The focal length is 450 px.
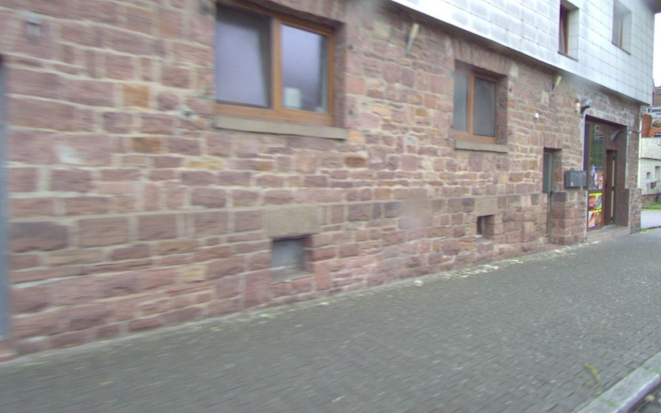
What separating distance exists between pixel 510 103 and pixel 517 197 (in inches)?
64.5

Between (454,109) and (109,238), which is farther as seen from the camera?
(454,109)

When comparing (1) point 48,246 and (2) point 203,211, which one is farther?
(2) point 203,211

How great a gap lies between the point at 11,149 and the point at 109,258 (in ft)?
3.31

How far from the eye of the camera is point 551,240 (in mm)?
9675

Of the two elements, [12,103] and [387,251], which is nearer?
[12,103]

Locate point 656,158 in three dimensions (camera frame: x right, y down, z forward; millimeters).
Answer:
(23834, -3359, 31351)

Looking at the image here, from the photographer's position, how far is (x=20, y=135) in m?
3.33

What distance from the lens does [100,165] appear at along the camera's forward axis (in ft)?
12.0

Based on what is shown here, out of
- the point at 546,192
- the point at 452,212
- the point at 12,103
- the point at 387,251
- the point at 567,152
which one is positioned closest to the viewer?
the point at 12,103

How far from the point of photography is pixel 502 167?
7.78 m

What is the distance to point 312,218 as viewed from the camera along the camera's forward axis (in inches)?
195

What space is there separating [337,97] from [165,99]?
85.5 inches

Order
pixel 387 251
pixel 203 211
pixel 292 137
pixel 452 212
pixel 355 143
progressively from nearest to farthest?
pixel 203 211 → pixel 292 137 → pixel 355 143 → pixel 387 251 → pixel 452 212

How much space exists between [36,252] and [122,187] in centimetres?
77

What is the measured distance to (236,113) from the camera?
4.63 metres

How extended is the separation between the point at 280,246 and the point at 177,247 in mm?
1228

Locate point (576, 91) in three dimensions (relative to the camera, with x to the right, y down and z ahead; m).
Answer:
(5.57, -2.51, 9.73)

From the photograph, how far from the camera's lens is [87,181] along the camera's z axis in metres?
3.62

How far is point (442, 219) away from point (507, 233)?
6.48 feet

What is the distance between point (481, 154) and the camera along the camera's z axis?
7.29m

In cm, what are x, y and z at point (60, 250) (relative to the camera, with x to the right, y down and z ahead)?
(-200, 31, 344)

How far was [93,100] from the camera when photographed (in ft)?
11.8
